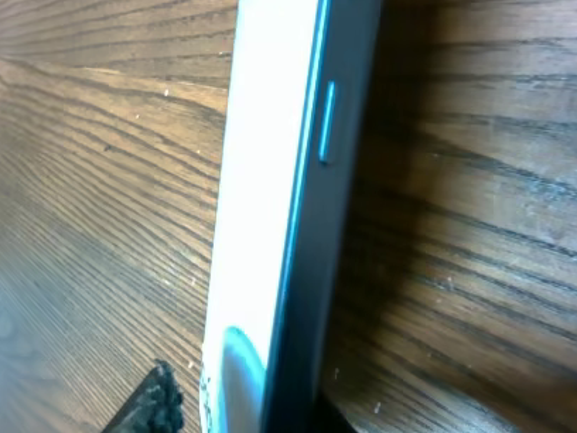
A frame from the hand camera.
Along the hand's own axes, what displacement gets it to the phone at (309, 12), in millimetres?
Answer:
The TCP reaches the phone at (309, 12) after a tool-frame translation of 11 millimetres right, 72 millimetres up and 7 millimetres forward.
